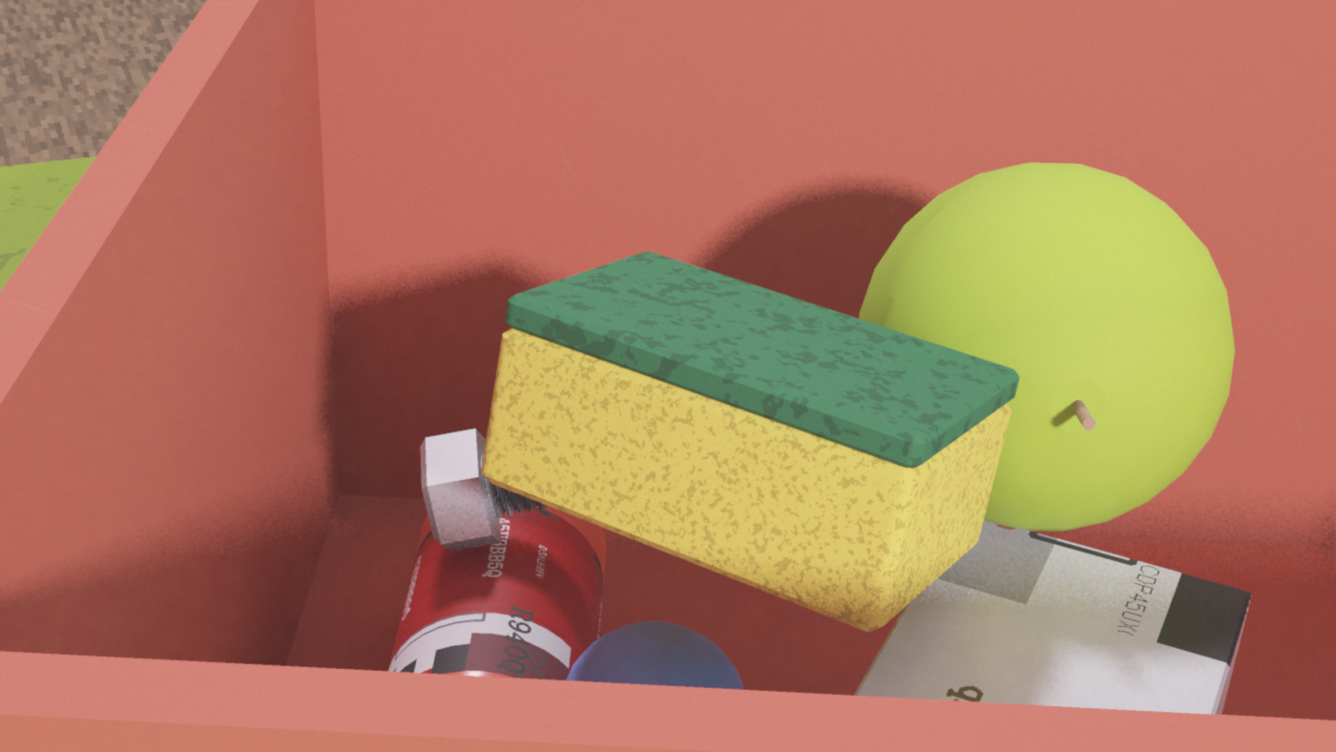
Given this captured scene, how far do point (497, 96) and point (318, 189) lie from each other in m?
0.052

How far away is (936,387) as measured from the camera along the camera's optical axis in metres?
0.347

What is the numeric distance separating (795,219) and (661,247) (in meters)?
0.036

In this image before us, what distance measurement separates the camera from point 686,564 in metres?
0.517

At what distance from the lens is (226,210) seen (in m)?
0.385

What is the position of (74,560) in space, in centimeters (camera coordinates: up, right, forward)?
(-2.9, -9.3, 29.6)

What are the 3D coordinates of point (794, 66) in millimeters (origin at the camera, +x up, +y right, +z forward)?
(77, 32, 470)

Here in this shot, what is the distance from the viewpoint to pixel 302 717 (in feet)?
0.678

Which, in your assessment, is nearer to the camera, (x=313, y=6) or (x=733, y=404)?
(x=733, y=404)

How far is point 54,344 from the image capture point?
0.281 m

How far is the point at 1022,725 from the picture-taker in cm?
21.1

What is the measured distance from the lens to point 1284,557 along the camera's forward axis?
21.00 inches

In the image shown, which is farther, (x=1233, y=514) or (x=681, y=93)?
(x=1233, y=514)

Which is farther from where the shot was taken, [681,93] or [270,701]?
[681,93]

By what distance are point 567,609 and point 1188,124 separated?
0.199 m

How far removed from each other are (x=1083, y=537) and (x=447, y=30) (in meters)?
0.229

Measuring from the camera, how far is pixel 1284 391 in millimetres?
514
